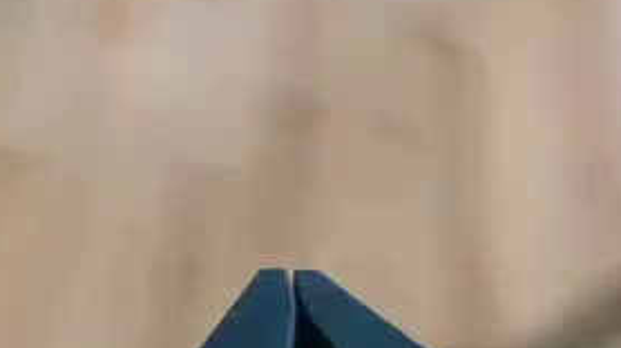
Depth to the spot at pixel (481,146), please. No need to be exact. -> Approximately 46 centimeters.
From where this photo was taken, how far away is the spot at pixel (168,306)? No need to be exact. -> Approximately 38 centimeters.
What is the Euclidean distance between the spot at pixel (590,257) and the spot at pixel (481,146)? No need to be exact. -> Approximately 9 centimeters.
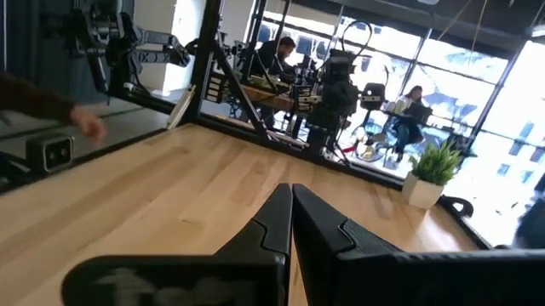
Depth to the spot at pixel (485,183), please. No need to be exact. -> Approximately 422 centimeters.
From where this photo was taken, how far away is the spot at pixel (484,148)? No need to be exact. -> Approximately 433 centimeters.
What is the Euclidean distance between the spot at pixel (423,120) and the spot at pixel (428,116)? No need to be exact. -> Approximately 19 centimeters.
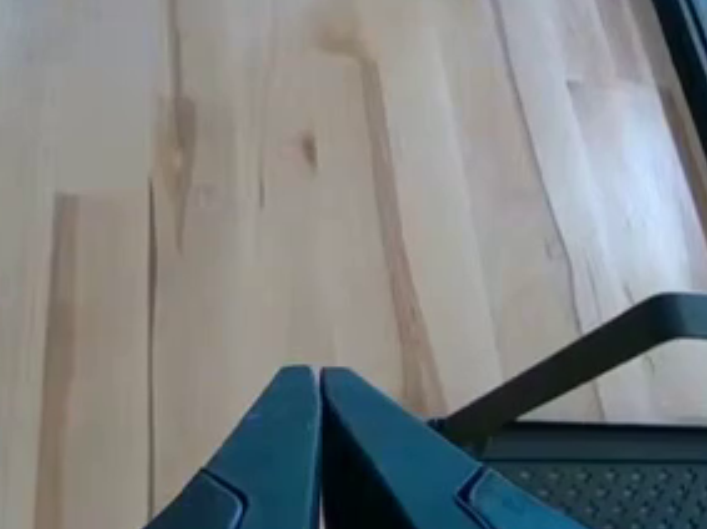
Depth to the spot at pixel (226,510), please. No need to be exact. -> Approximately 7 centimeters.
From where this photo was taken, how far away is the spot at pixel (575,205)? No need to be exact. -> Approximately 49 centimeters.
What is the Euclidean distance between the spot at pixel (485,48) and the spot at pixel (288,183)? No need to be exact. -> Approximately 18 centimeters.
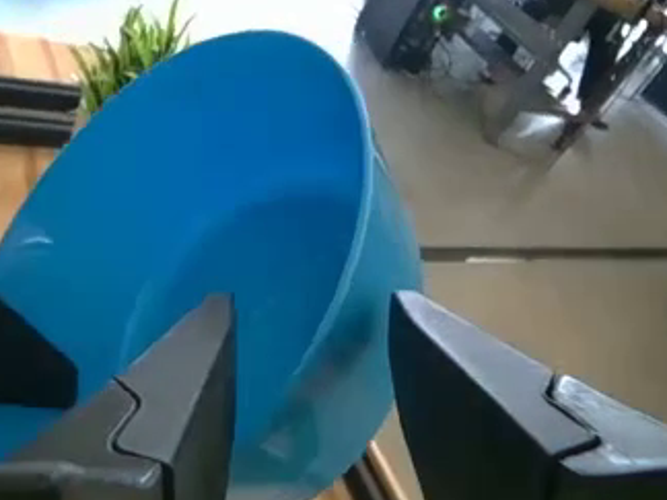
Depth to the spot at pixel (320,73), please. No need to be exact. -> Approximately 15 centimeters.
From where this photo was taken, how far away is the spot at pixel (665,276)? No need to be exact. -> Approximately 314 centimeters.
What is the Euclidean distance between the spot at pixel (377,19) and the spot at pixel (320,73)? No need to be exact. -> Approximately 370 centimeters.
